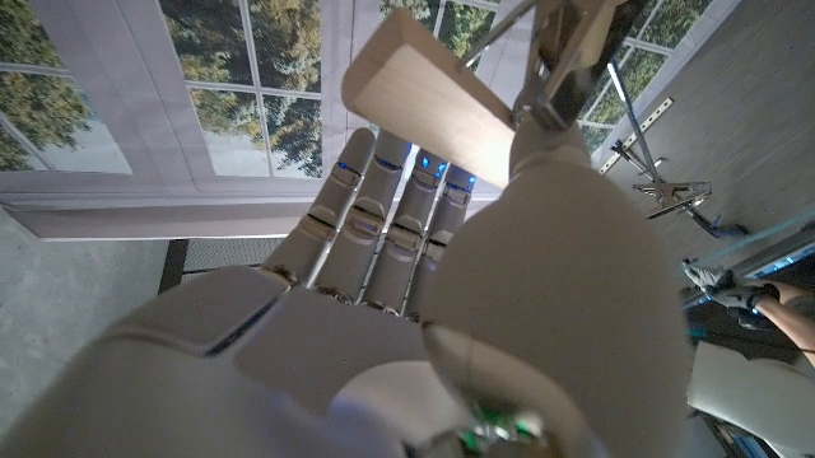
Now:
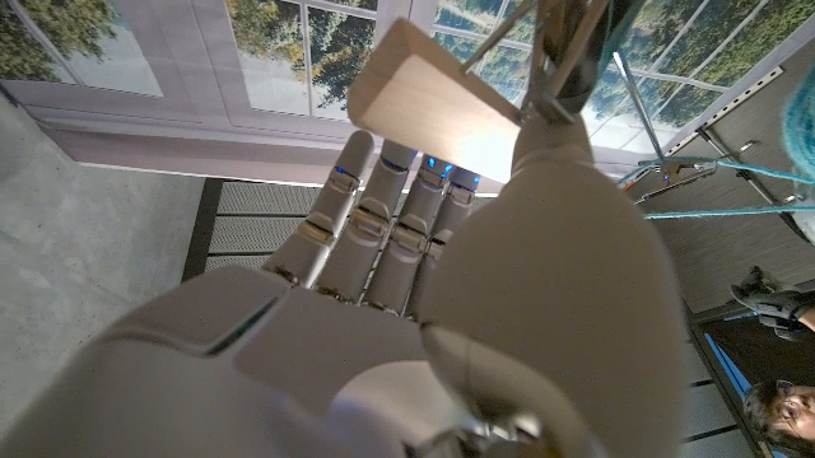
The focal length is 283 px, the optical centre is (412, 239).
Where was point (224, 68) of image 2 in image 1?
[190, 145]
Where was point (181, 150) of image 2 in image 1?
[149, 218]
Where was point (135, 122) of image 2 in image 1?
[104, 197]
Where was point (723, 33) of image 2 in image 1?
[598, 88]
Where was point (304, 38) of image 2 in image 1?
[261, 117]
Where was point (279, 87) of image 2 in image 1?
[241, 156]
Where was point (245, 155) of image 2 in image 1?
[211, 216]
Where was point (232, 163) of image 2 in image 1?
[198, 224]
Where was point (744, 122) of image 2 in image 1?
[653, 143]
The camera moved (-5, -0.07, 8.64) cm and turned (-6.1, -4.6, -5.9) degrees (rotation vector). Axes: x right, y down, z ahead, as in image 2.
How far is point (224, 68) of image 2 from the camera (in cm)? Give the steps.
Same point in image 1: (190, 145)
Lens distortion: small, but non-square pixels can throw off triangulation
Estimated depth ≈ 51.9 cm
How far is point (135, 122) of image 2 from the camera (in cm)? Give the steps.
Same point in image 1: (104, 197)
Lens distortion: small, but non-square pixels can throw off triangulation
Estimated depth ≈ 58.5 cm
